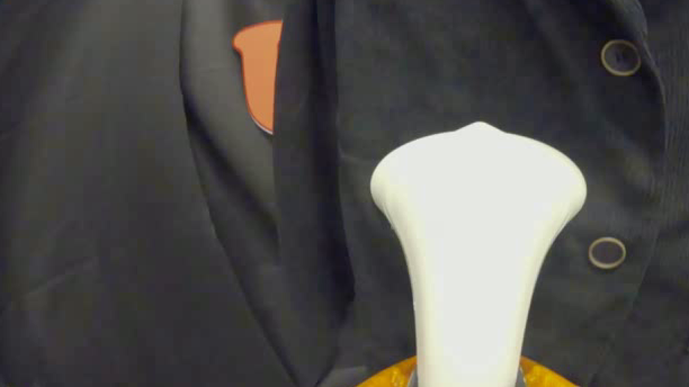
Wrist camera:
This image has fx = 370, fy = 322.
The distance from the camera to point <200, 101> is 79.3 cm.
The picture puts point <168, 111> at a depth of 79.9 cm.
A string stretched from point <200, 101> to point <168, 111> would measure 9.4 cm.
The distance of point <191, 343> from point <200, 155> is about 53.2 cm.
